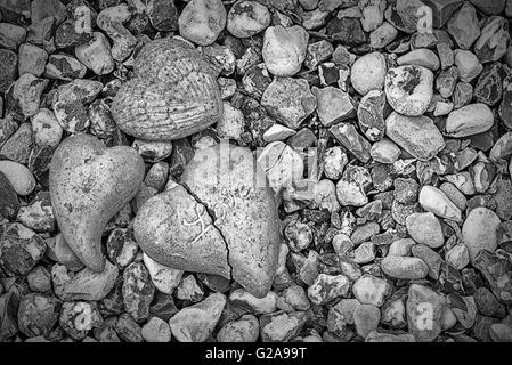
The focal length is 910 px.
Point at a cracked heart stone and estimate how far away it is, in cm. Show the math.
Position in the image: (216, 220)
Edge pixels: (149, 199), (279, 241)
Size in the image = √((279 - 149)² + (241 - 199)²) = 137 px
Actual size ≈ 10.2 cm
Distance from the camera = focal length × actual size / size in the image = 910 × 10.2 / 137 = 67.8 cm
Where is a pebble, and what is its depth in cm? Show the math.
Position in the image: (83, 283)
Edge pixels: (53, 283), (116, 278)
Size in the image = √((116 - 53)² + (283 - 278)²) = 63 px
Actual size ≈ 4.8 cm
Distance from the camera = focal length × actual size / size in the image = 910 × 4.8 / 63 = 69.3 cm
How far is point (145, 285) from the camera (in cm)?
68.7
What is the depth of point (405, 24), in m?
0.71
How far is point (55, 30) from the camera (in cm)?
71.3
